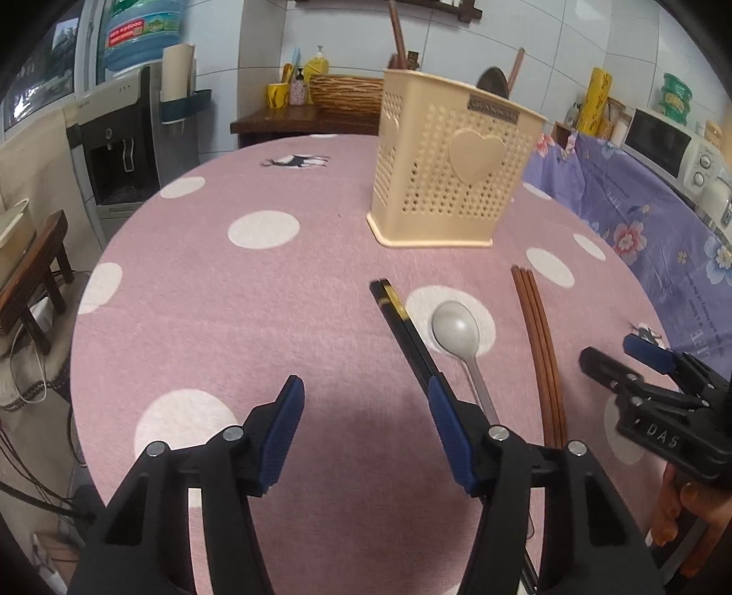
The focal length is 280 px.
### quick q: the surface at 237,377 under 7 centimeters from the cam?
no

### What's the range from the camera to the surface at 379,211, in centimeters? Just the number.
25.2

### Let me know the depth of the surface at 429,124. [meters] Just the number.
0.168

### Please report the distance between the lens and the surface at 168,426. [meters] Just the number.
0.118

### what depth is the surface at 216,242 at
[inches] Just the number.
9.0

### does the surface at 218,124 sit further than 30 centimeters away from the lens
yes

